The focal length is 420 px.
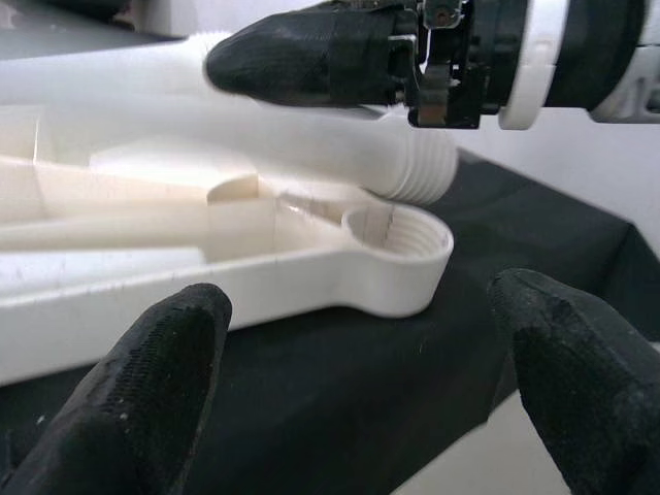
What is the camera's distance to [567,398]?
2.76 inches

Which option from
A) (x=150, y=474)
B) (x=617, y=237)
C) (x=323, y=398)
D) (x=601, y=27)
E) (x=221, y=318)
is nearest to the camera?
(x=150, y=474)

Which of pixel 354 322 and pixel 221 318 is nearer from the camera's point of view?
pixel 221 318

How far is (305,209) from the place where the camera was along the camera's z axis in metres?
0.244

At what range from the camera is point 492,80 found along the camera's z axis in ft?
0.477

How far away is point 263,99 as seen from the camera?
0.544 ft

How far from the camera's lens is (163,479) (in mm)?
65

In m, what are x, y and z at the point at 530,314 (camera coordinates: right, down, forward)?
(0.038, 0.013, 0.081)

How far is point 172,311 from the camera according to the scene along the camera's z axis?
0.263ft

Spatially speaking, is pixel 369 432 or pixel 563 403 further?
pixel 369 432

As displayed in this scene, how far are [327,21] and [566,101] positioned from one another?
0.091 m

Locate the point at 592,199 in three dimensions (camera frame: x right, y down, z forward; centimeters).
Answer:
(23.6, -4.6, 38.8)

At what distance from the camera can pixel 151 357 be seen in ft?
0.224

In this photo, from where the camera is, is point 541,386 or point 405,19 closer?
point 541,386

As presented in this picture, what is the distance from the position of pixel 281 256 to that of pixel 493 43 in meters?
0.124

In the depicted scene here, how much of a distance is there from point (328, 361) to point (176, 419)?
135 millimetres

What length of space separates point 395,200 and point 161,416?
0.215 metres

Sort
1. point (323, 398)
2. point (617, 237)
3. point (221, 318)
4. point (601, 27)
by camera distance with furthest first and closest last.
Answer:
point (617, 237) > point (323, 398) > point (601, 27) > point (221, 318)

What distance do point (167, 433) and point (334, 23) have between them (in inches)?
5.32

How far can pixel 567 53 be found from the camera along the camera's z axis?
13.9 centimetres

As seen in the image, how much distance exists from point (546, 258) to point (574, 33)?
8.11 inches

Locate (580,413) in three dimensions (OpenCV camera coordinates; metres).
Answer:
(0.039, 0.026, 0.067)

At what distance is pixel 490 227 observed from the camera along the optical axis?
335 millimetres
